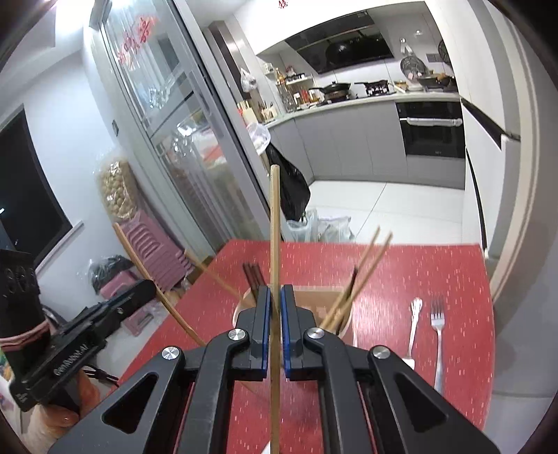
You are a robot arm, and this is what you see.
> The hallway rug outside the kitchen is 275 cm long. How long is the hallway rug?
The hallway rug is 275 cm long.
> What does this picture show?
It shows a kitchen with a red patterned table holding a pale container of utensils and some loose cutlery, with long wooden sticks in front, a black camera at the left, and cabinets, a counter and an oven in the background.
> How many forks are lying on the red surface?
There is one fork on the red surface.
> Would you say the fork located at x=438, y=331 lies more than 60 centimetres from where the camera is? Return a boolean.
False
> Pick the farther one: the spoon located at x=414, y=321 or the round utensil holder located at x=344, y=323.
The spoon.
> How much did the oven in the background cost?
I can't tell the oven's price from the photo.
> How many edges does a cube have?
A cube has 12 edges.
